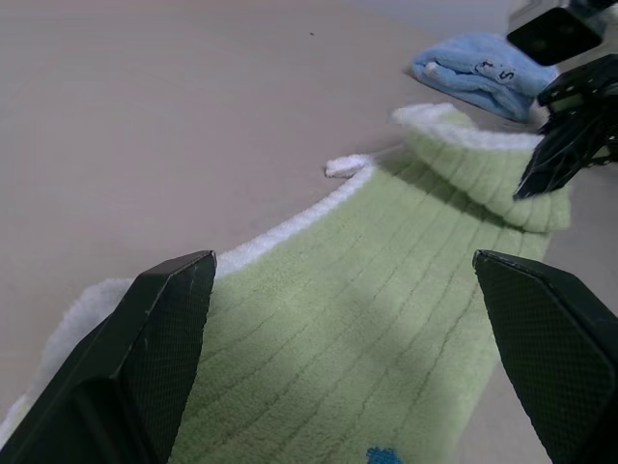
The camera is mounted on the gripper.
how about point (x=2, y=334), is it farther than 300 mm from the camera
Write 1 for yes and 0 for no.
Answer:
0
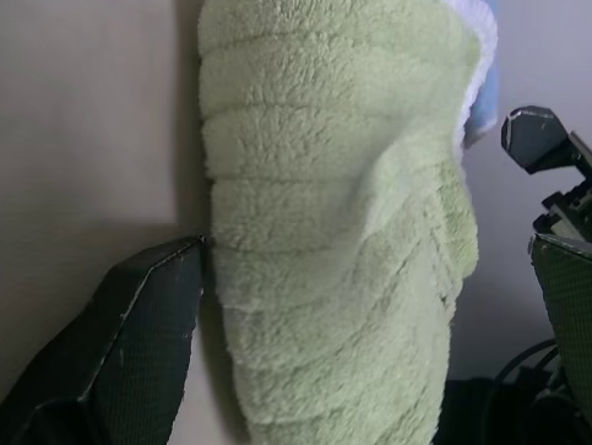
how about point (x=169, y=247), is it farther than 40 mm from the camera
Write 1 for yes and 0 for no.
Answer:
1
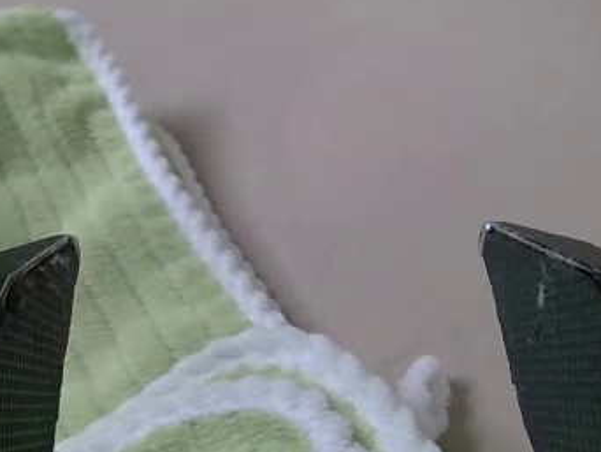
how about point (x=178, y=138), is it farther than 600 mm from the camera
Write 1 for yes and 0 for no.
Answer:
0
